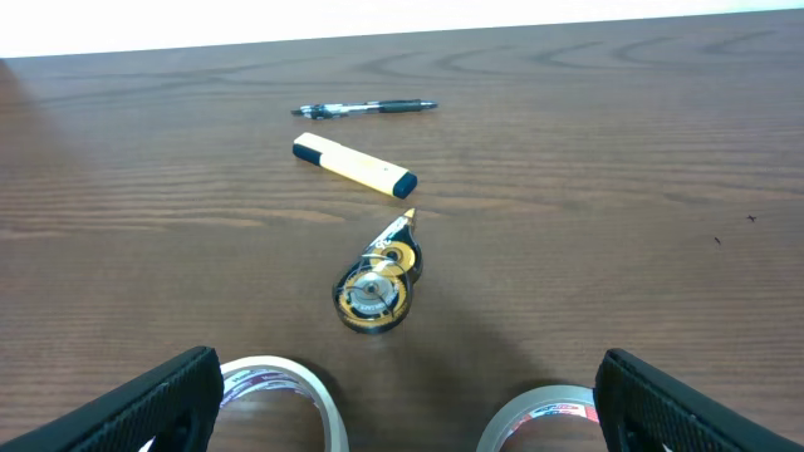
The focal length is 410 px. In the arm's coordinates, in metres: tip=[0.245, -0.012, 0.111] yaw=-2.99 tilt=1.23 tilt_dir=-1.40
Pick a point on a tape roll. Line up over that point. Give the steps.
Tape roll: at (548, 401)
Going straight down, the gripper lands: below the image
Gap right in the image ~ 0.066 m
Gap up in the image ~ 0.037 m
Image right, in the arm's axes = (cos(yaw), sin(yaw)) = (cos(-2.99), sin(-2.99)) = (-0.989, -0.151)
Image up, in the arm's axes = (-sin(yaw), cos(yaw)) = (0.151, -0.989)
Move = gap right * image right + gap up * image up = 0.066 * (-0.989, -0.151) + 0.037 * (0.151, -0.989) = (-0.060, -0.047) m
Goal = tip + move = (0.245, -0.012) + (-0.060, -0.047) = (0.185, -0.059) m
Length of the move = sqrt((-0.060)**2 + (-0.047)**2) = 0.076 m
Lined up before moving (within 0.02 m)? 0.076 >= 0.02, so no
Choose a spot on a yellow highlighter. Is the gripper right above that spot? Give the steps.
Yellow highlighter: at (383, 176)
Going straight down, the gripper lands: below the image
Gap right in the image ~ -0.023 m
Gap up in the image ~ 0.207 m
Image right, in the arm's axes = (cos(yaw), sin(yaw)) = (cos(-2.99), sin(-2.99)) = (-0.989, -0.151)
Image up, in the arm's axes = (-sin(yaw), cos(yaw)) = (0.151, -0.989)
Move = gap right * image right + gap up * image up = -0.023 * (-0.989, -0.151) + 0.207 * (0.151, -0.989) = (0.054, -0.201) m
Goal = tip + move = (0.245, -0.012) + (0.054, -0.201) = (0.299, -0.213) m
Length of the move = sqrt(0.054**2 + (-0.201)**2) = 0.208 m
Lined up (within 0.02 m)? 0.208 >= 0.02, so no
